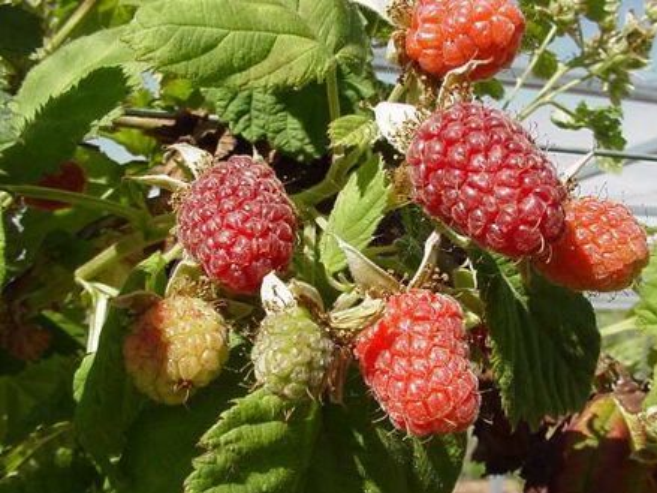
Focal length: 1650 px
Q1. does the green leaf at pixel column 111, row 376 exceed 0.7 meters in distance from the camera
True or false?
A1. False.

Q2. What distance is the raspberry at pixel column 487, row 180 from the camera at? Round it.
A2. 0.29 meters.

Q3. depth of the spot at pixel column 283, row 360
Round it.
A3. 0.28 meters.

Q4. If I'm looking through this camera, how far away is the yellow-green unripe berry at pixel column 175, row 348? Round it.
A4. 0.30 meters.

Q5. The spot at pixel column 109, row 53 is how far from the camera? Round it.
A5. 0.37 meters.

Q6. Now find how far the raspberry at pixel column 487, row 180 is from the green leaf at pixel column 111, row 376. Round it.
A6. 0.09 meters.

